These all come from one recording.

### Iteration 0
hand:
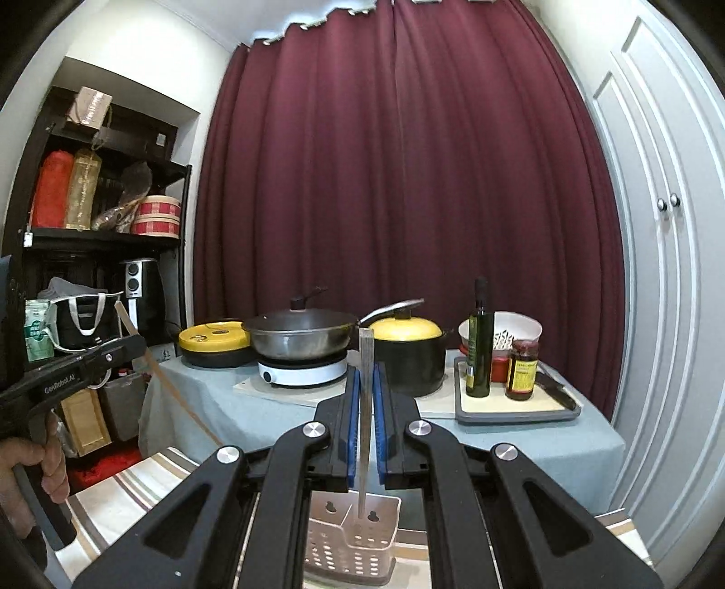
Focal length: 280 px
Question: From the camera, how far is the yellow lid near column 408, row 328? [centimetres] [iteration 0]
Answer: 63.1

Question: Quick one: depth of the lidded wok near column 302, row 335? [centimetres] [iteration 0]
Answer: 64.0


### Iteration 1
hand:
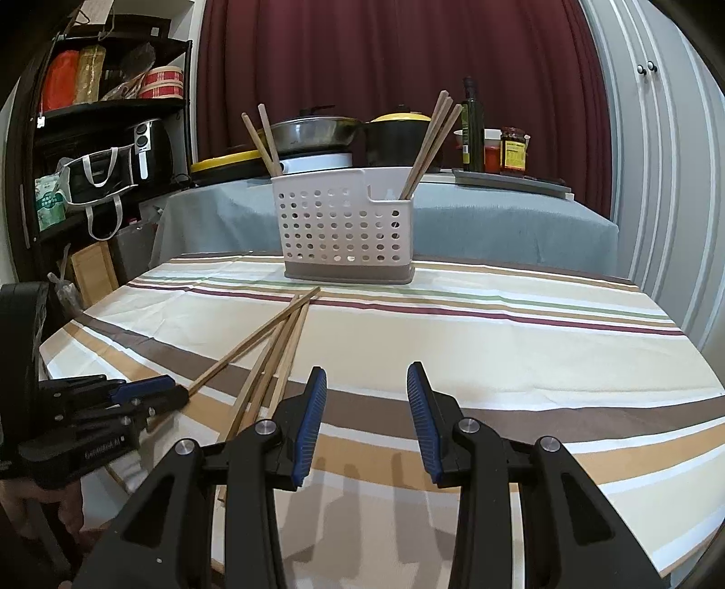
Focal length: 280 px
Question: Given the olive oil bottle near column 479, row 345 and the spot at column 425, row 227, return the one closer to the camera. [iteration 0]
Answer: olive oil bottle near column 479, row 345

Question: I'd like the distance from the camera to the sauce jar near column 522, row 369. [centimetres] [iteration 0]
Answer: 51.6

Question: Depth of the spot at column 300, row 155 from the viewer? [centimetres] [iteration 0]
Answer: 105.6

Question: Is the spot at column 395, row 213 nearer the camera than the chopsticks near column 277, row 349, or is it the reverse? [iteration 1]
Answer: chopsticks near column 277, row 349

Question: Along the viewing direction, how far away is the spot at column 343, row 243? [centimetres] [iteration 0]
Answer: 103.1

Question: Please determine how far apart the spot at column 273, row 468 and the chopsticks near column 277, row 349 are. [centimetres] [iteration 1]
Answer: 18.6

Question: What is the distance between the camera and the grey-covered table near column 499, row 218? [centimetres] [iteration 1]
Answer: 48.6

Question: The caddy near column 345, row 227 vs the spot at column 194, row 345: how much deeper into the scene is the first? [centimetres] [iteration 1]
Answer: 8.8

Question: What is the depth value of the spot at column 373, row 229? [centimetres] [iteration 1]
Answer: 33.0

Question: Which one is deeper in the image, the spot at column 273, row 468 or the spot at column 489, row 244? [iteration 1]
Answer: spot at column 489, row 244

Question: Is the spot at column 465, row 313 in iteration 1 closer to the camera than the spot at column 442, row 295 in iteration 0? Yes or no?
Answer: yes

